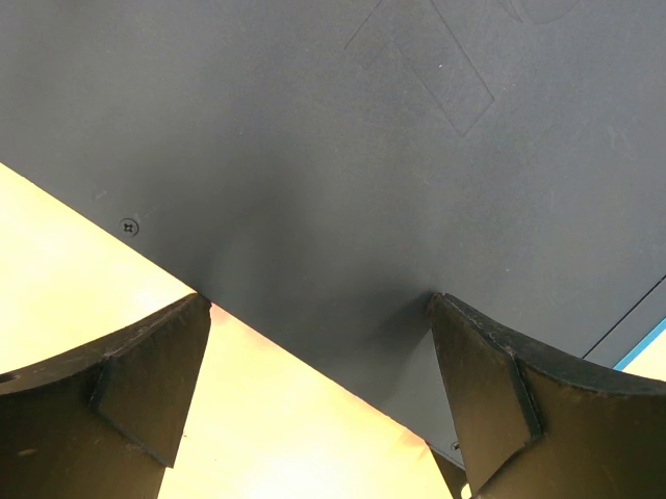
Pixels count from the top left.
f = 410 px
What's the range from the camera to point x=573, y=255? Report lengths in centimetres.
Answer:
roughly 15.1 cm
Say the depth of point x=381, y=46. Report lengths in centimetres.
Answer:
roughly 12.2 cm
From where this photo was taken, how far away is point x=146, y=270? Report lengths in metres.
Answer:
roughly 0.176 m
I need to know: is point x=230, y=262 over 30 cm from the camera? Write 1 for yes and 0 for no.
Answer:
0
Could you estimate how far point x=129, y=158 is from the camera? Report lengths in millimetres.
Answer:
roughly 121 mm
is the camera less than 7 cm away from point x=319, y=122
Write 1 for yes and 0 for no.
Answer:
0
